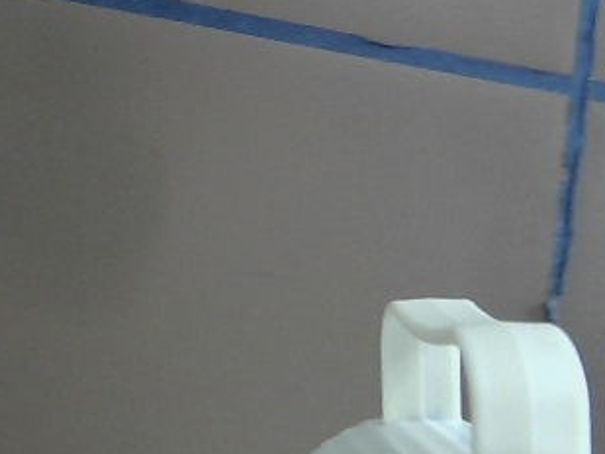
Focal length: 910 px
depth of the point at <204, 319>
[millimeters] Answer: about 412mm
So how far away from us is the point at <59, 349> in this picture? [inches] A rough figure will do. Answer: about 16in
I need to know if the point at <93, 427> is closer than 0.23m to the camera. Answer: no
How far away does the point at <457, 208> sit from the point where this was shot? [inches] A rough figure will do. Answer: about 17in
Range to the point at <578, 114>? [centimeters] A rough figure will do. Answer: about 46cm
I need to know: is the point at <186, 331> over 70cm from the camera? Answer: no
